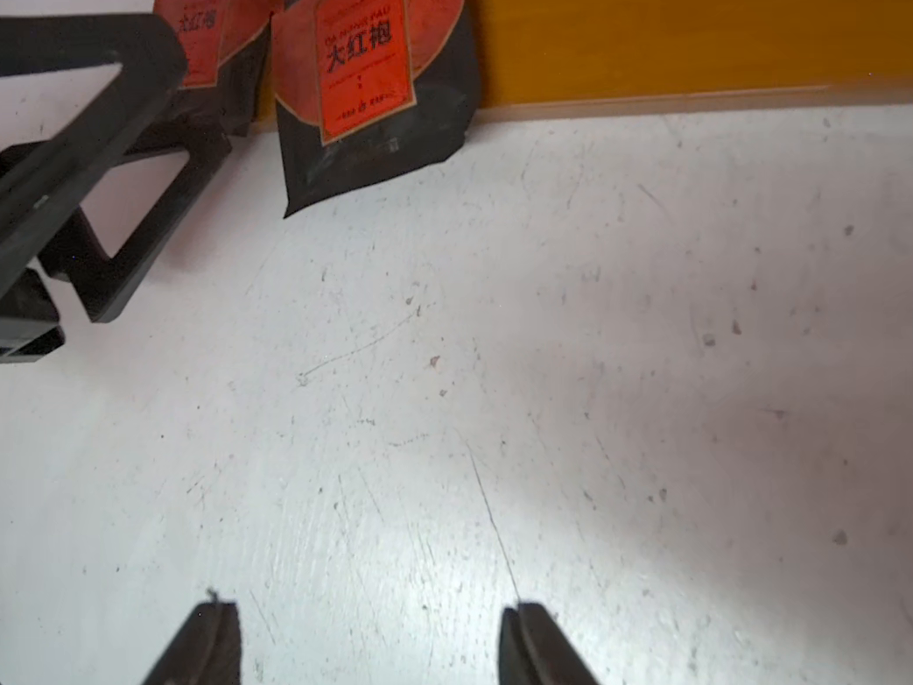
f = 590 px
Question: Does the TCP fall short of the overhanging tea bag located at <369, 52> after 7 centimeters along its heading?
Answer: Yes.

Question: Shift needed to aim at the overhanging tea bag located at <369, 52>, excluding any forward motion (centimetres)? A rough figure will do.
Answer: 1 centimeter to the left, 7 centimeters up.

